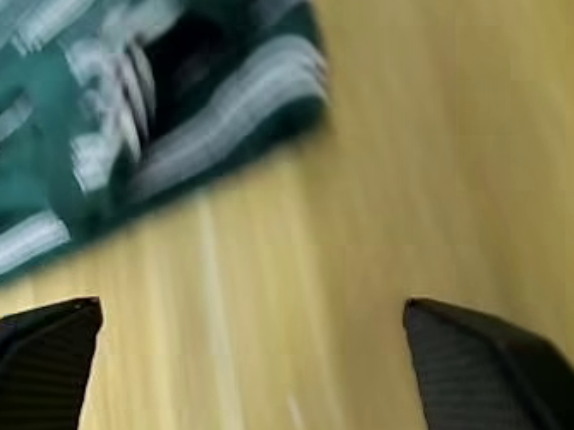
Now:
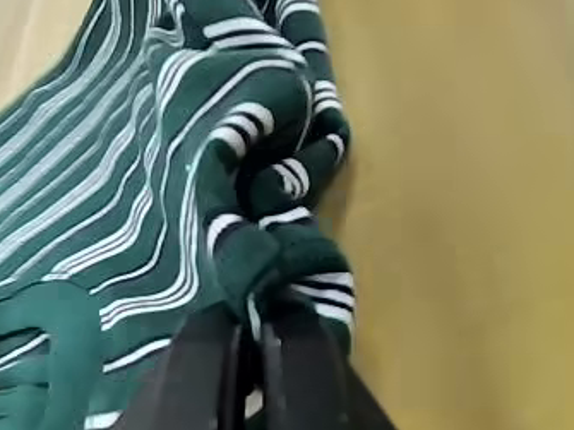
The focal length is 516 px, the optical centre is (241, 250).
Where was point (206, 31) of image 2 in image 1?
out of view
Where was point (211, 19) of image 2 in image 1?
out of view
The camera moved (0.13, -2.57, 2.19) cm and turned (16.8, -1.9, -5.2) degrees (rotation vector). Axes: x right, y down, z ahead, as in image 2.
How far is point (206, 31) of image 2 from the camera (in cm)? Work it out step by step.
Match in image 1: out of view, so can't triangulate
Depth by eye ≈ 13.7 cm
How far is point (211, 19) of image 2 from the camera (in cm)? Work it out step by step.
Match in image 1: out of view, so can't triangulate
Depth by eye ≈ 13.8 cm
